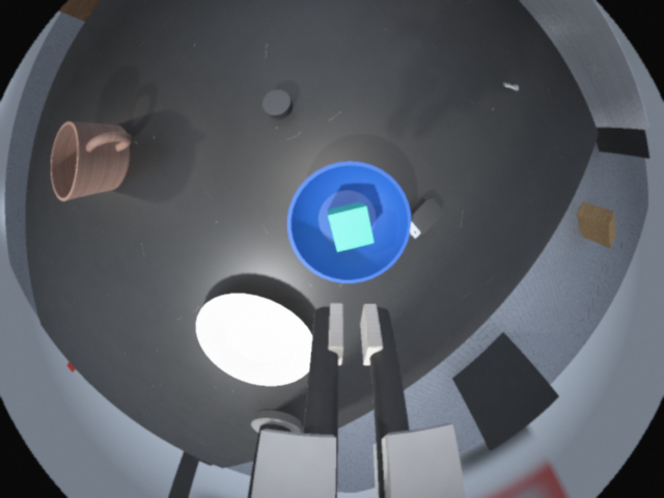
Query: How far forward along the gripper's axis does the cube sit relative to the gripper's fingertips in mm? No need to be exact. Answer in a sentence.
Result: In the gripper's forward direction, the gap from the tips to the cube measures 87 millimetres.
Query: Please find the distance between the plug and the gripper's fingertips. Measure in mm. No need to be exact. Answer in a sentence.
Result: From the end effector fingertips to the plug it is 138 millimetres.
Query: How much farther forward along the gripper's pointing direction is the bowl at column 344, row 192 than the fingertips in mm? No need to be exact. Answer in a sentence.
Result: Along the gripper's pointing direction, the bowl at column 344, row 192 lies ahead of the fingertips by 123 millimetres.
